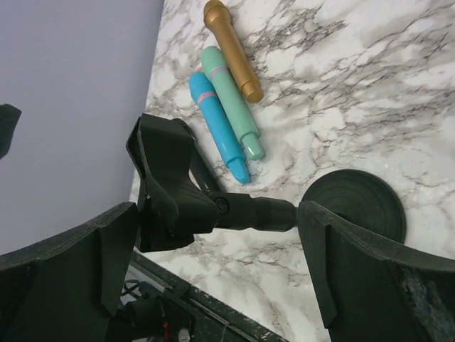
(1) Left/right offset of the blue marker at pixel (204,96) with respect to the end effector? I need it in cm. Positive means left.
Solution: 3
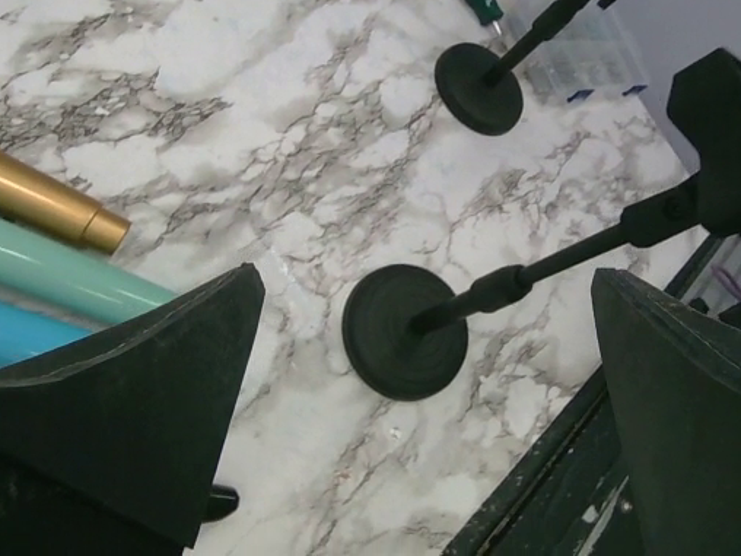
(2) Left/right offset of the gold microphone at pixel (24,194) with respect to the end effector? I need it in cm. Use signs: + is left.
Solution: 24
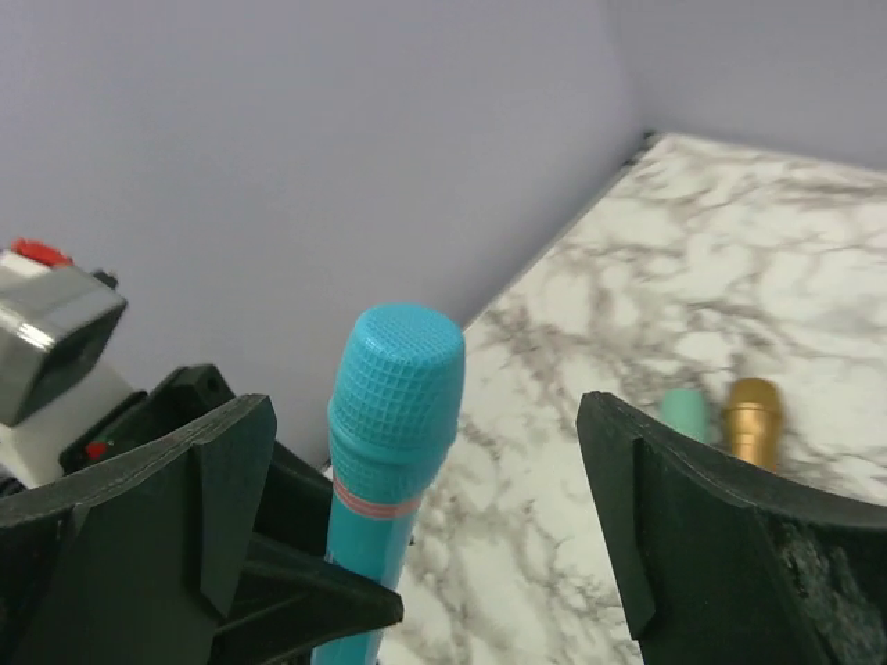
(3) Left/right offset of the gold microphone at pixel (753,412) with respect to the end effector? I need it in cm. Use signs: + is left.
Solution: -26
